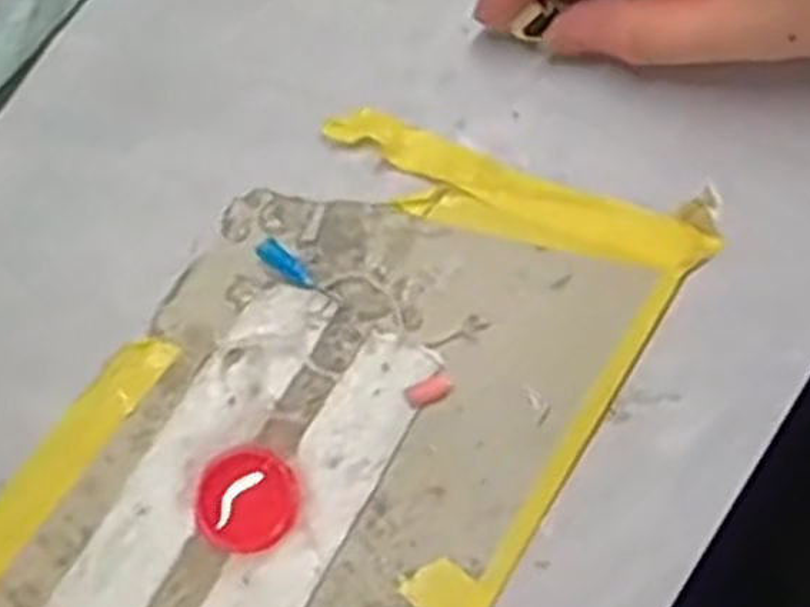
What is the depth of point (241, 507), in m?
0.28
